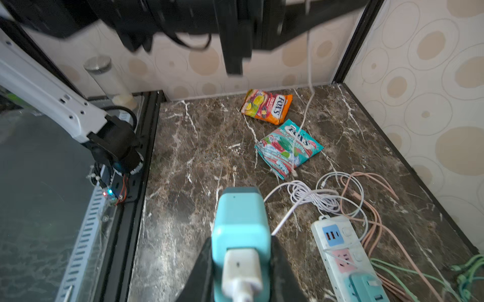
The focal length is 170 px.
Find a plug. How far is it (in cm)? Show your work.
Position in the image: (242, 285)
Edges: (222, 275), (261, 275)
Apparent size = 261 - 222 = 39 px
Real size ~ 1.4 cm
Distance = focal length * real size / apparent size = 170 * 1.4 / 39 = 6.1 cm
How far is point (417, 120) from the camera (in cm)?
46.9
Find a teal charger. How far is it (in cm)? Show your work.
Position in the image: (241, 224)
Edges: (211, 244), (270, 244)
Apparent size = 270 - 211 = 59 px
Real size ~ 2.5 cm
Distance = focal length * real size / apparent size = 170 * 2.5 / 59 = 7.2 cm
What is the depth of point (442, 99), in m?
0.412
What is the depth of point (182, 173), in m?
0.458
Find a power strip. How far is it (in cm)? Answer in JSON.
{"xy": [355, 281], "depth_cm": 28.8}
